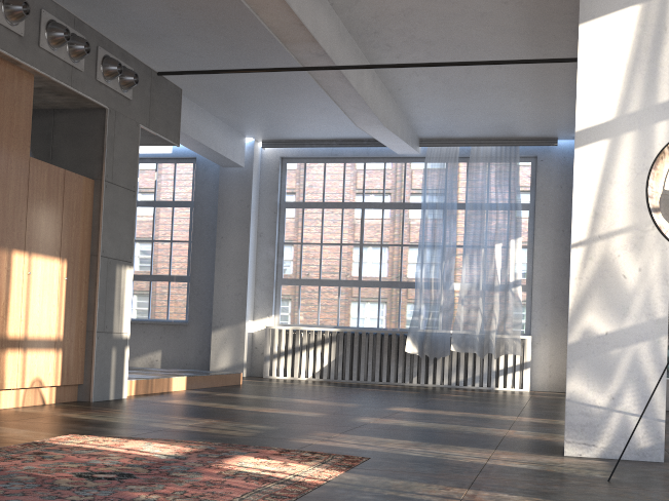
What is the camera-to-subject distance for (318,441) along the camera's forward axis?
226 inches

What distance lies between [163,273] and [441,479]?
12146 millimetres

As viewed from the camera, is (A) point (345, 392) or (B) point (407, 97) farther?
(B) point (407, 97)

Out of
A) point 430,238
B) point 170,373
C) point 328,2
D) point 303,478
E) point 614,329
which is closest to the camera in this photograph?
point 303,478

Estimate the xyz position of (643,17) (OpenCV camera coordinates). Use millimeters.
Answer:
(1907, -1432, 5671)

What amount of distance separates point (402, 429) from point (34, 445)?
2.86m

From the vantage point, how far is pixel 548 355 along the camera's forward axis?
14199 millimetres

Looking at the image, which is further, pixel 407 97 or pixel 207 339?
pixel 207 339

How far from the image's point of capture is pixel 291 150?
615 inches

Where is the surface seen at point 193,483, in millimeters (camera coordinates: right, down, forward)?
(-603, 998, 3863)

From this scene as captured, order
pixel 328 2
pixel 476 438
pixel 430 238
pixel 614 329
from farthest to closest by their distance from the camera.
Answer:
pixel 430 238, pixel 328 2, pixel 476 438, pixel 614 329

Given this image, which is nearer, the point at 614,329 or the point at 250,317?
the point at 614,329

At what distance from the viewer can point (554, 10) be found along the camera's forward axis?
9019mm

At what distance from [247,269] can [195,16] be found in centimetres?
614

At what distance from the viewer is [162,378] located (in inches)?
398

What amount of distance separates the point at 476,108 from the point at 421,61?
219cm

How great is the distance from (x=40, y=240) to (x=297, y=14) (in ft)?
9.62

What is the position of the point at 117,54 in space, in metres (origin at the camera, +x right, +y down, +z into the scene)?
(-2.04, -1.83, 8.75)

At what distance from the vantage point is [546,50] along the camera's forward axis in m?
10.2

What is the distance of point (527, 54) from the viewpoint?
34.0 ft

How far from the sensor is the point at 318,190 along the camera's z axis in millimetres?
15395

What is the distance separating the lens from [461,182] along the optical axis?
583 inches

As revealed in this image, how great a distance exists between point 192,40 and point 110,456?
6850 mm
